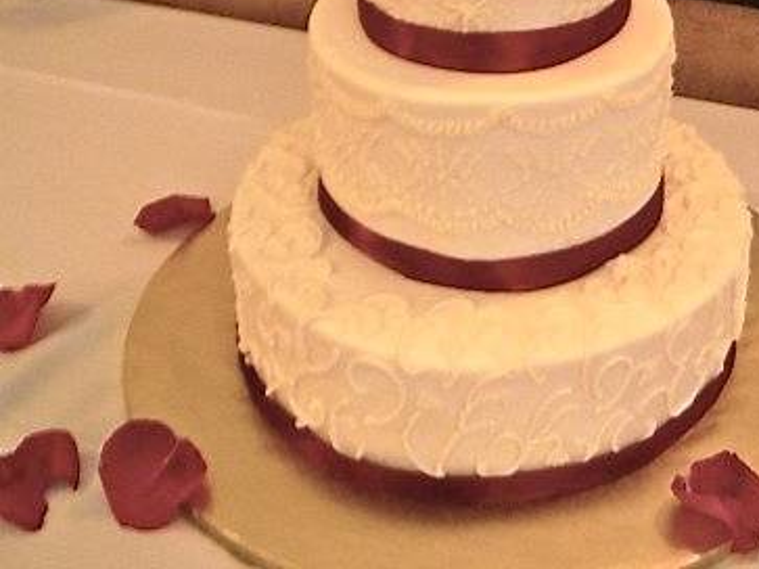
Q1. Based on this photo, what's the distance between the scattered rose petal at pixel (726, 505) and the middle cake tier at pixel (490, 139)?
A1. 0.26 metres

Q2. Need to know how long the bottom cake tier at pixel (486, 342) is before moving on.
A2. 0.29 metres

Q3. Measure longest side of the middle cake tier at pixel (490, 139).
A3. 0.20 metres

